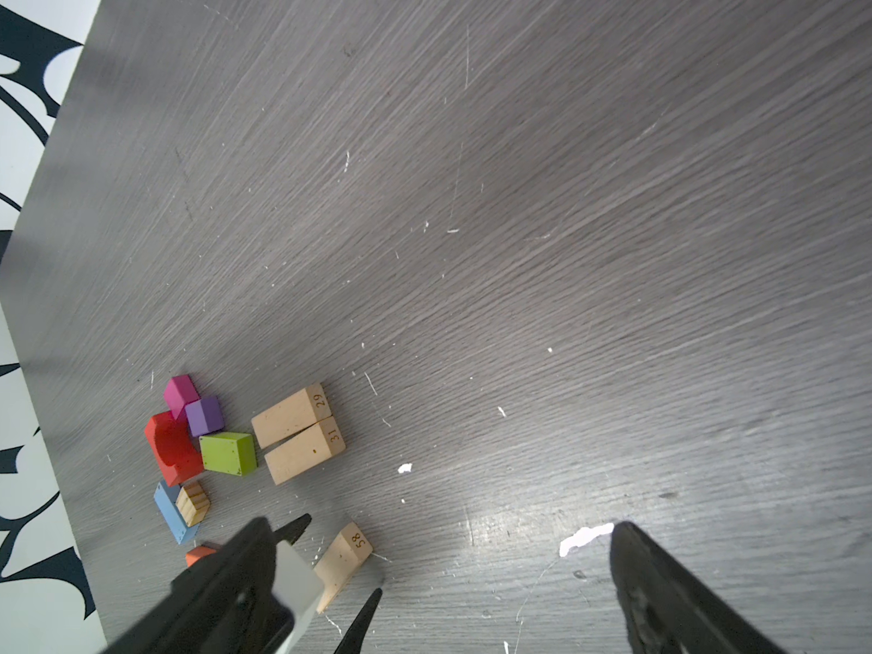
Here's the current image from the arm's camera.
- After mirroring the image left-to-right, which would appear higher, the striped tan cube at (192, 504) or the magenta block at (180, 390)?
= the magenta block
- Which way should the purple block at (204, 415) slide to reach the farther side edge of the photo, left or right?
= right
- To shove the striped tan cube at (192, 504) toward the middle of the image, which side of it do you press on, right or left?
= left
